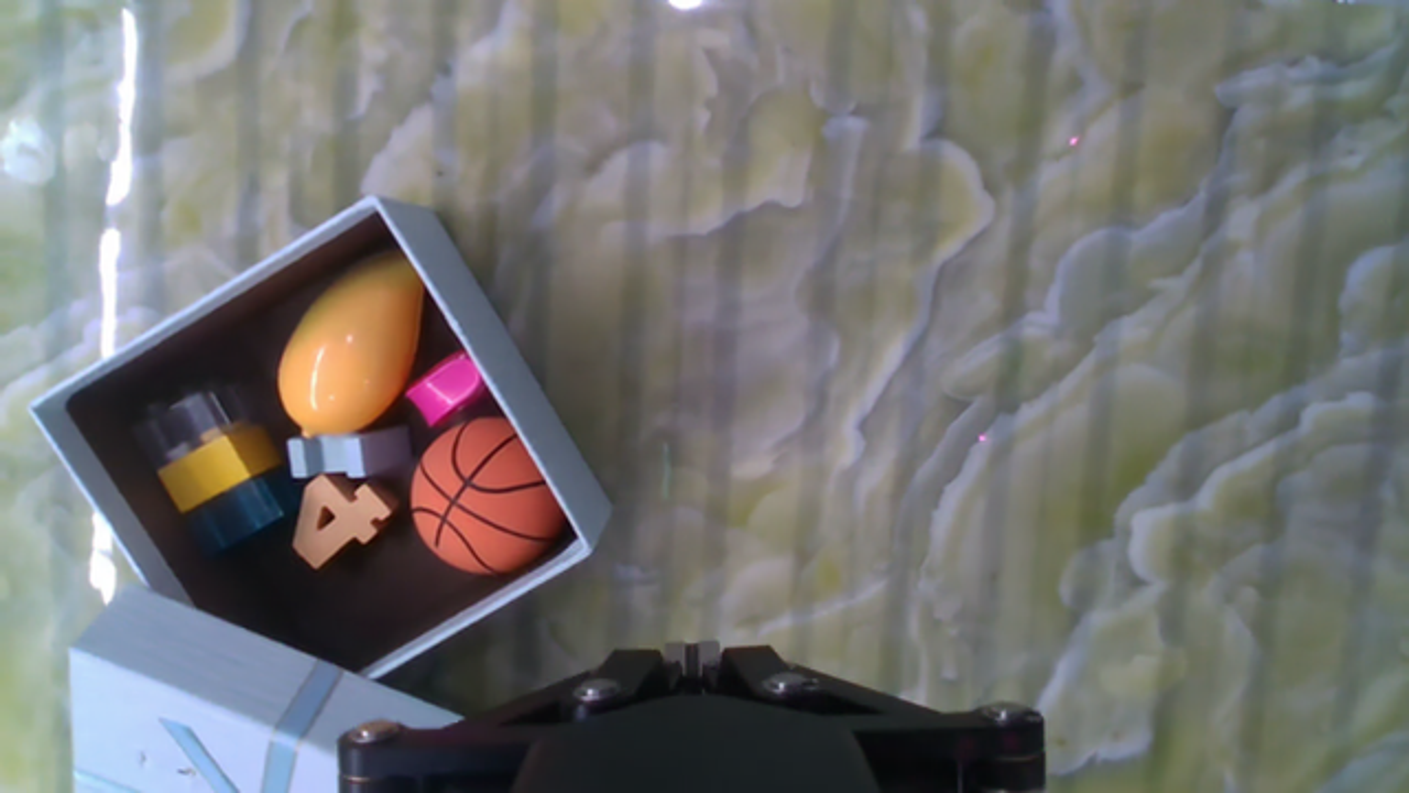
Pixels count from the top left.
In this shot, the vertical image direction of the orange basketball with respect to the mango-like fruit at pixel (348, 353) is down.
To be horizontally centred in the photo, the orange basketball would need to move right.
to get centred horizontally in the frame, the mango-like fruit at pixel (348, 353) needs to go right.
